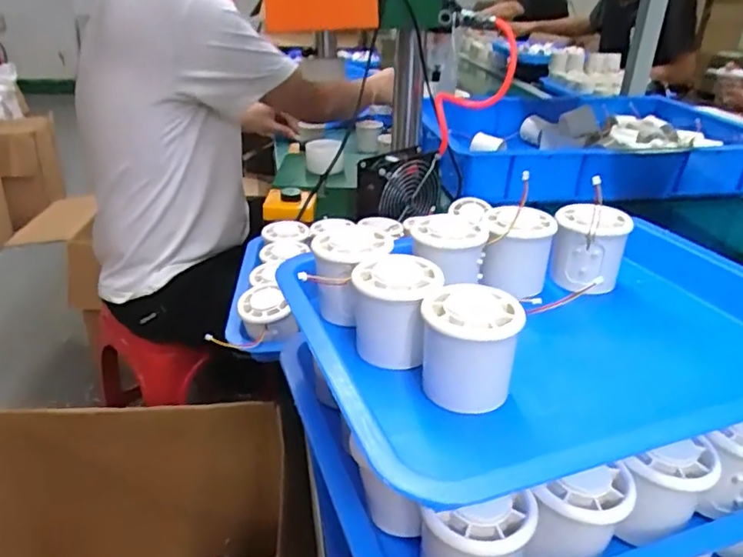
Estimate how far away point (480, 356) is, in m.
0.330
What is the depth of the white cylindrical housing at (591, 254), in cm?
48.2
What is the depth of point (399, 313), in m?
0.367
